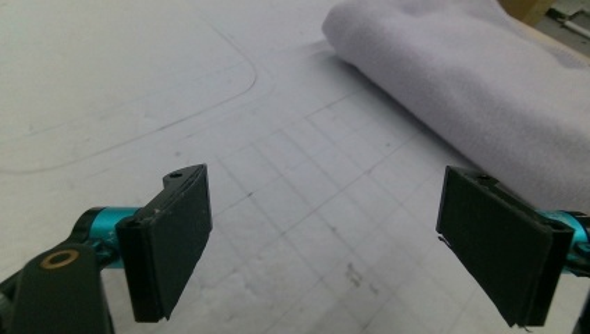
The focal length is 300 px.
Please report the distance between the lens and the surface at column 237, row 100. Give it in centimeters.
Depth: 17.5 cm.
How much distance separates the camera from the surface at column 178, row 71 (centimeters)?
Around 18.0 cm.
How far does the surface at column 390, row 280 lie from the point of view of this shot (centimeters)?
12.7 cm, roughly.
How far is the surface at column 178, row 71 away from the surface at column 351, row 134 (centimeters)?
roughly 10.9 cm
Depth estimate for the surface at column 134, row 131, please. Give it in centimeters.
Looks like 14.7 cm.
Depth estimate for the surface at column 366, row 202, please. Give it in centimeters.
14.9 cm or so.
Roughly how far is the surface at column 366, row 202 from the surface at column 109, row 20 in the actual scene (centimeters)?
Approximately 20.1 cm.
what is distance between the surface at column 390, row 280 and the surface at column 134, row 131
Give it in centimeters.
13.7 cm or so.
